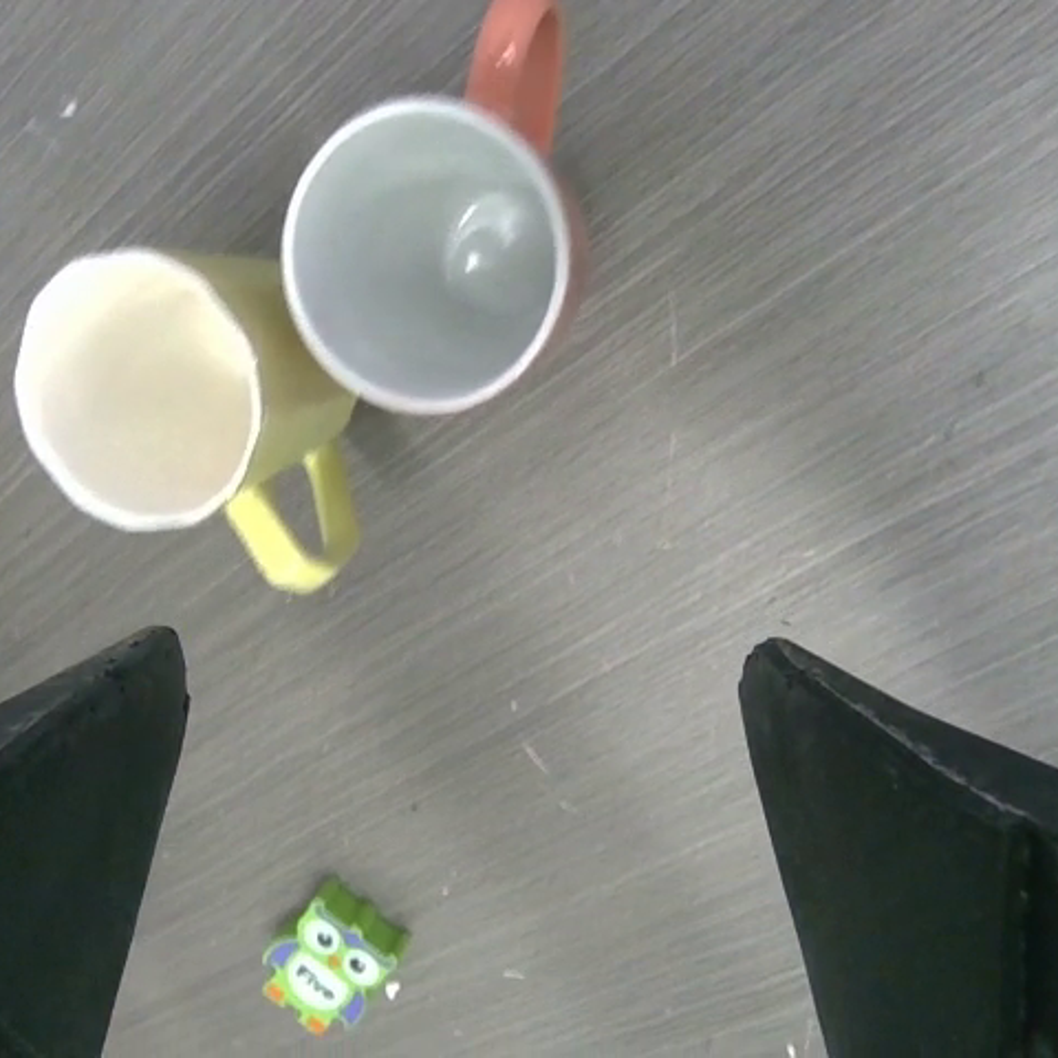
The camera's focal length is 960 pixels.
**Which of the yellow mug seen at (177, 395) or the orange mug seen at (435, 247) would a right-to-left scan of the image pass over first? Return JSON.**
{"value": "the orange mug"}

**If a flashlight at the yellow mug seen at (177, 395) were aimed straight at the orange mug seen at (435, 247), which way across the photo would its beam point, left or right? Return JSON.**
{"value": "right"}

